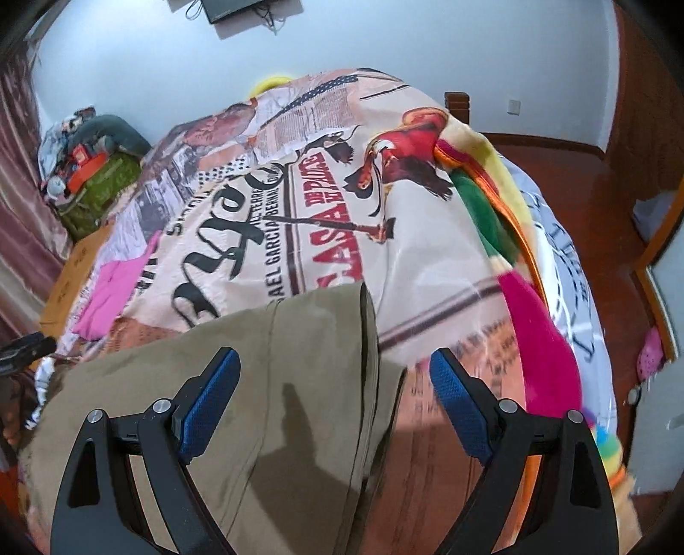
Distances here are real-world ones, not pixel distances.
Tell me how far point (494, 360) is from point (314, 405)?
0.115 metres

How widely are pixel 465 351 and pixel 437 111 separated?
0.287m

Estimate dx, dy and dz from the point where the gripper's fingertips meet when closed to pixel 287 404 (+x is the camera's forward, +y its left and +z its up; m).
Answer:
(0.019, 0.030, -0.038)

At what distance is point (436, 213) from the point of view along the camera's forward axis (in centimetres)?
18.6

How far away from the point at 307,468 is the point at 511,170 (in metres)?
0.349

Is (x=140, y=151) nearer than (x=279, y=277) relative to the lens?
No

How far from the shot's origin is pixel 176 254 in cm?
24.4

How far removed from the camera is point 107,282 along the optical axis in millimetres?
369

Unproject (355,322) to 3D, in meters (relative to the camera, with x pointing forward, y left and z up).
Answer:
(0.173, -0.013, -0.025)

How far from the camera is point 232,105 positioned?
52.2cm

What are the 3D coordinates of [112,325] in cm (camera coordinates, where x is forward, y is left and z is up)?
(22.9, 26.5, -5.0)

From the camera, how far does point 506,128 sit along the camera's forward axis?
3.601 ft

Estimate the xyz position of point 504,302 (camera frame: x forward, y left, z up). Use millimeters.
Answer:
(156, -118, -13)

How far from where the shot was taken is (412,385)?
0.522 ft

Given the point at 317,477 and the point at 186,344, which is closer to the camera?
the point at 317,477

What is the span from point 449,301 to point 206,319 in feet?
0.630

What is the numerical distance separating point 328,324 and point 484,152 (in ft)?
0.806

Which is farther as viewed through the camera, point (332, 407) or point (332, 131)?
point (332, 131)

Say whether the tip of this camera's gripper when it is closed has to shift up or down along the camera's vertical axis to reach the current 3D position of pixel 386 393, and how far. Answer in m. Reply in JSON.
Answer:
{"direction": "down", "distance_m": 0.033}

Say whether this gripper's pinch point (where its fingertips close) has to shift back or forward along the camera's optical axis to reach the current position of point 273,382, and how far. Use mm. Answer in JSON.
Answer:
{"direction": "forward", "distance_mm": 27}

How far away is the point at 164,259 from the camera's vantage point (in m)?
0.259

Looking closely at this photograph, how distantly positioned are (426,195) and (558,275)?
13.8 centimetres

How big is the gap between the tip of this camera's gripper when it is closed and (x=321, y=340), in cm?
4.0

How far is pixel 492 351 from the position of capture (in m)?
0.141

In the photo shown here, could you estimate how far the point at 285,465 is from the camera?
12.9 centimetres

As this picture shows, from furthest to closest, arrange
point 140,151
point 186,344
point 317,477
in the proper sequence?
point 140,151 → point 186,344 → point 317,477

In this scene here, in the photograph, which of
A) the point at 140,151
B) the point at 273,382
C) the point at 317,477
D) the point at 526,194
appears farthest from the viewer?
the point at 140,151
